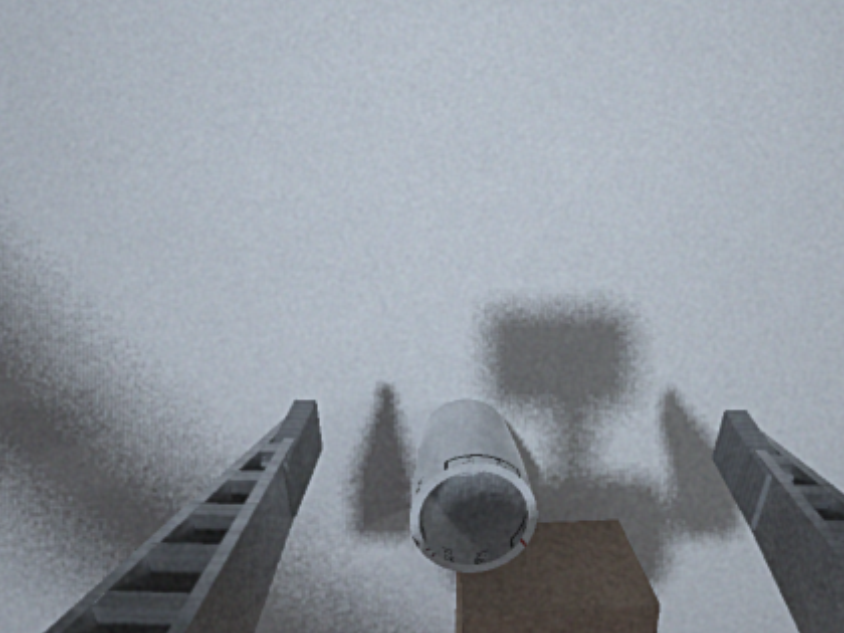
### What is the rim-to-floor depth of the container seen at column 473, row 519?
0.040 m

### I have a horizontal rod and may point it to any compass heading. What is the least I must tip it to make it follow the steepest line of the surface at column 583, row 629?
0 deg

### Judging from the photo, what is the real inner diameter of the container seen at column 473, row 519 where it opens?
0.033 m

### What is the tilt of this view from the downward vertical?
19 deg

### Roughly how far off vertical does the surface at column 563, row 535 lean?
0 deg

